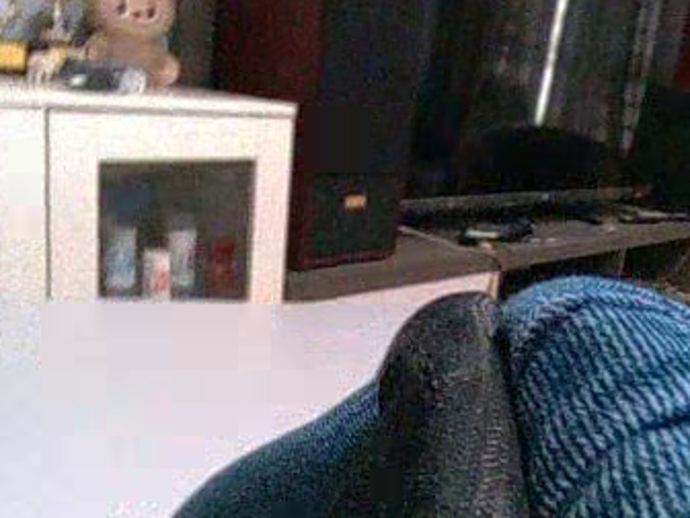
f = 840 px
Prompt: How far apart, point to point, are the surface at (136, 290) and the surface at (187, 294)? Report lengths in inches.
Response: Approximately 3.4 inches.

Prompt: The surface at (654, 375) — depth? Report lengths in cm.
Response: 6.6 centimeters.

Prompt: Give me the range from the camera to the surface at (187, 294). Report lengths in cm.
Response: The camera is 121.5 centimeters from the surface at (187, 294).

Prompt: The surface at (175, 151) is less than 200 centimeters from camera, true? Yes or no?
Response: yes

